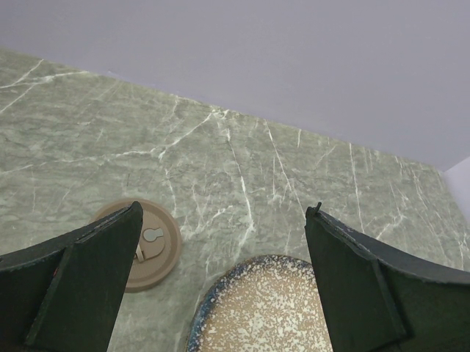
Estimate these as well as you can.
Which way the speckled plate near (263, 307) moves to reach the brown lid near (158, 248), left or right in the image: left.
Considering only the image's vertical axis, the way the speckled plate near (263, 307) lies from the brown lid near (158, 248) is down.
